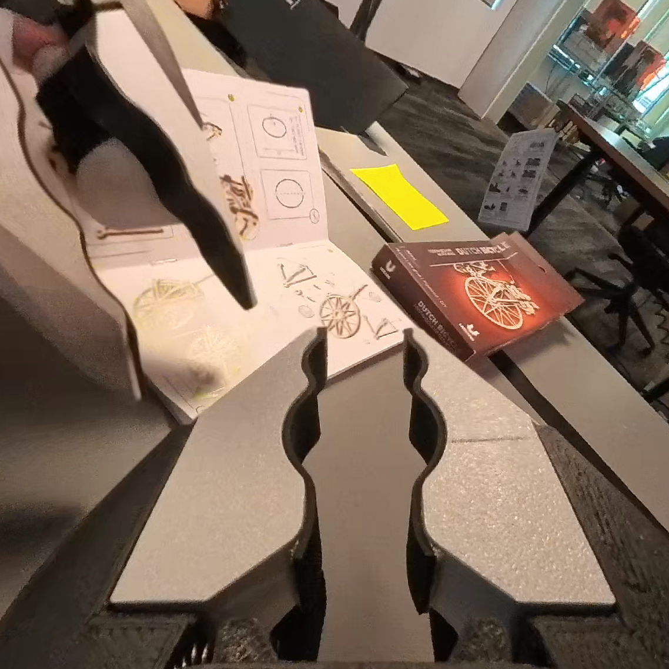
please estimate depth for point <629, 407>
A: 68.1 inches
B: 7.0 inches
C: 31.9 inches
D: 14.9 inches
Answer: D
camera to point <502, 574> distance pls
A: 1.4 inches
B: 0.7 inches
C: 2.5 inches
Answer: C
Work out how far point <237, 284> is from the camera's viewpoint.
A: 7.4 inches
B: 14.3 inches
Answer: A
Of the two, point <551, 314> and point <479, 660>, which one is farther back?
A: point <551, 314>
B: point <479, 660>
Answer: A
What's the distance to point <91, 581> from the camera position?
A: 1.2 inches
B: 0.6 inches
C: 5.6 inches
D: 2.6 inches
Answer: D
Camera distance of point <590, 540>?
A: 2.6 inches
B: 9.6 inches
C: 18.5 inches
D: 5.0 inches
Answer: A
